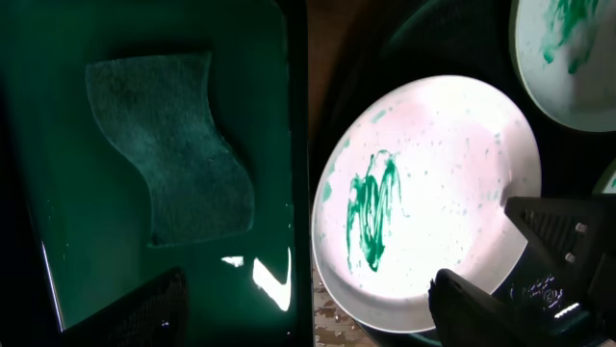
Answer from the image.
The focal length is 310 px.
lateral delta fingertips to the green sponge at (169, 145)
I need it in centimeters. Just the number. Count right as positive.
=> -8.4
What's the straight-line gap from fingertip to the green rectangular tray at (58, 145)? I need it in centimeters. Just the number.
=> 20.0
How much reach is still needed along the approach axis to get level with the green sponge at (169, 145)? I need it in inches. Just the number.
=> 4.2
